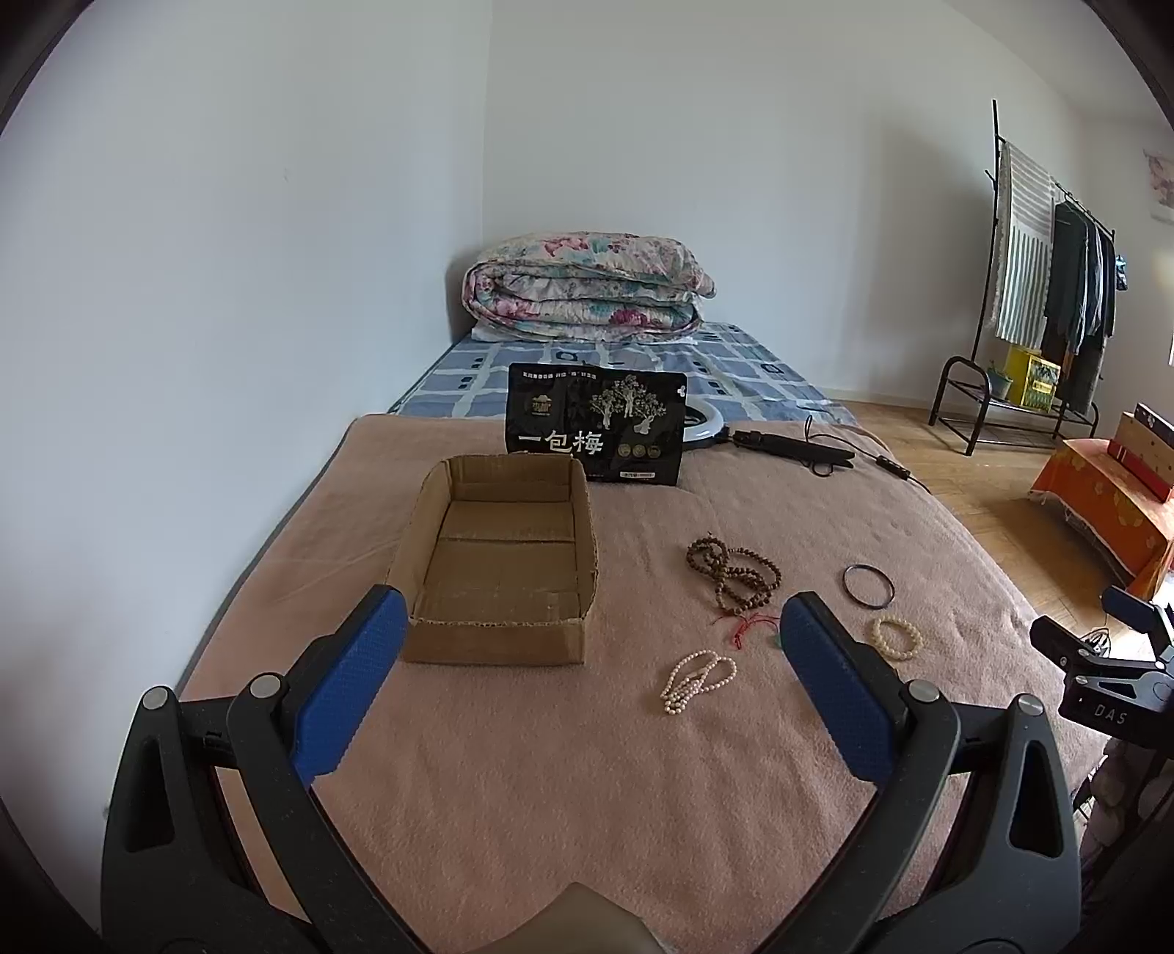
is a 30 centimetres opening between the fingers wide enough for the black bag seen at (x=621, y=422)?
Yes
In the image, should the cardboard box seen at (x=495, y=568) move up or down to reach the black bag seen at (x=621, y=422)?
up
